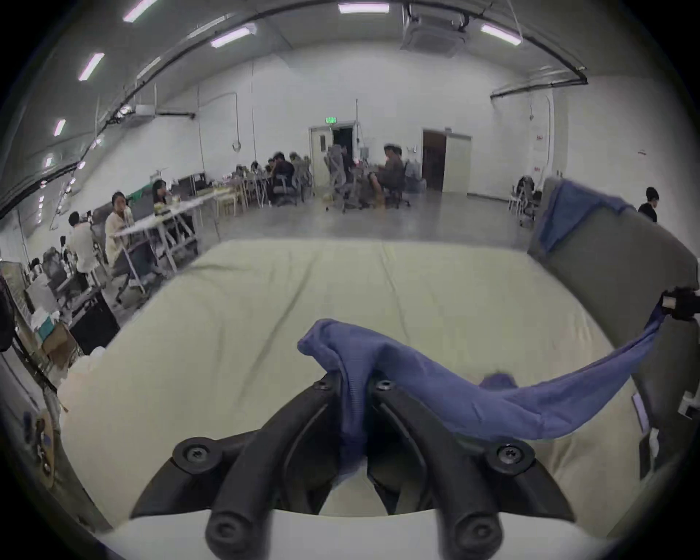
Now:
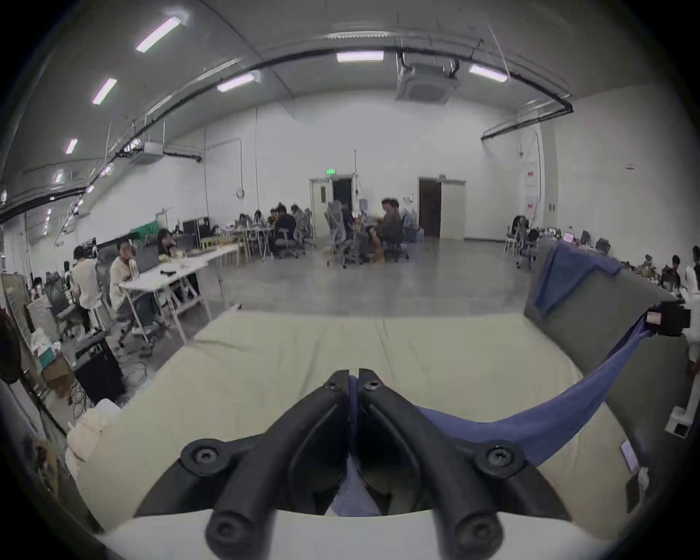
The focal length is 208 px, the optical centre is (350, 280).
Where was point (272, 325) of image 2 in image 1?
[267, 248]
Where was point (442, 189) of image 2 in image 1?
[446, 142]
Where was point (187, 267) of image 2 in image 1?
[182, 207]
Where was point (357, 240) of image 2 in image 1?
[357, 184]
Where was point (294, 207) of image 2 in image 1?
[293, 155]
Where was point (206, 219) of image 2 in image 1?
[202, 175]
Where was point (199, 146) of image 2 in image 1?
[192, 103]
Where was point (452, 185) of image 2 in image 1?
[457, 139]
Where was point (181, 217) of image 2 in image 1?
[176, 175]
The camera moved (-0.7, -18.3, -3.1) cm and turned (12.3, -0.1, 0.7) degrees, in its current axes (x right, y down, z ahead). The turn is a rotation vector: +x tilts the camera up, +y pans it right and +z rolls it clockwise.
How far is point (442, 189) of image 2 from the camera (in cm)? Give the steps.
In image 1: (446, 142)
Lens distortion: too large to triangulate
Depth by eye ≈ 602.9 cm
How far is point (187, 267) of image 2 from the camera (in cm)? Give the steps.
In image 1: (182, 207)
Lens distortion: too large to triangulate
Depth by eye ≈ 133.8 cm
